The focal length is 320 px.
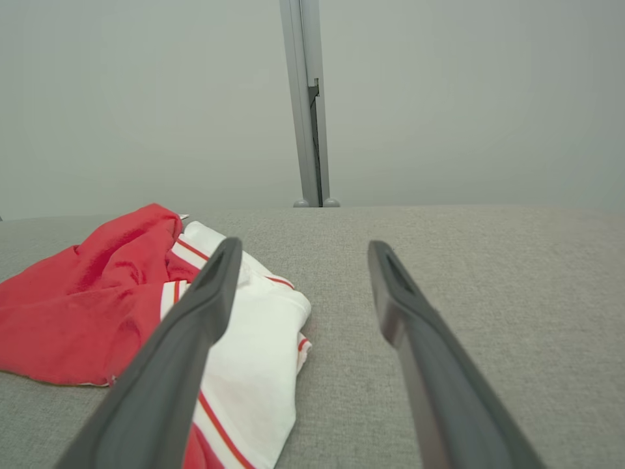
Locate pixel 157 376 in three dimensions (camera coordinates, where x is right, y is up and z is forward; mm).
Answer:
(-30, -27, 61)

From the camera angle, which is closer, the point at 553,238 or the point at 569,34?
the point at 553,238

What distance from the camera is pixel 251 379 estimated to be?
187 mm

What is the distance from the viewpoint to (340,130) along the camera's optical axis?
2.138ft

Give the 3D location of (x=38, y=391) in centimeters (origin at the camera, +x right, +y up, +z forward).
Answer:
(-19.2, -11.0, 21.4)

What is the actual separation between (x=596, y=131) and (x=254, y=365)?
0.729 meters

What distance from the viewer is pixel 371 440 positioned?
175 millimetres

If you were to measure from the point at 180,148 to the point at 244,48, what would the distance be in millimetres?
262

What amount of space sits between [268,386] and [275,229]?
0.222m

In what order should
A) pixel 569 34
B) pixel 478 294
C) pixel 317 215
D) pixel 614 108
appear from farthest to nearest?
1. pixel 614 108
2. pixel 569 34
3. pixel 317 215
4. pixel 478 294

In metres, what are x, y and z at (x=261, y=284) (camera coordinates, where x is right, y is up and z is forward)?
(-0.041, -0.040, 0.257)

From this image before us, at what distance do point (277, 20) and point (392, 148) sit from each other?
322mm

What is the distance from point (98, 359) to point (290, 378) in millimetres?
138

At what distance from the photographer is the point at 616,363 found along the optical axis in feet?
0.653

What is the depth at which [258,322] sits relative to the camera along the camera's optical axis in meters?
0.219

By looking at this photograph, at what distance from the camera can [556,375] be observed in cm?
19.6

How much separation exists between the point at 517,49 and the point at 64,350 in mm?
734

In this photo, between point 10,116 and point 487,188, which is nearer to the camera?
point 487,188

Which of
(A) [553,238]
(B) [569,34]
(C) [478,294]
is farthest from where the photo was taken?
(B) [569,34]

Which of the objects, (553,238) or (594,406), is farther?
(553,238)

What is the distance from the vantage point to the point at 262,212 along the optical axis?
440mm

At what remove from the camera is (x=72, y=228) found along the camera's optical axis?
45.5cm

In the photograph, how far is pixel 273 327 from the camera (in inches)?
8.41
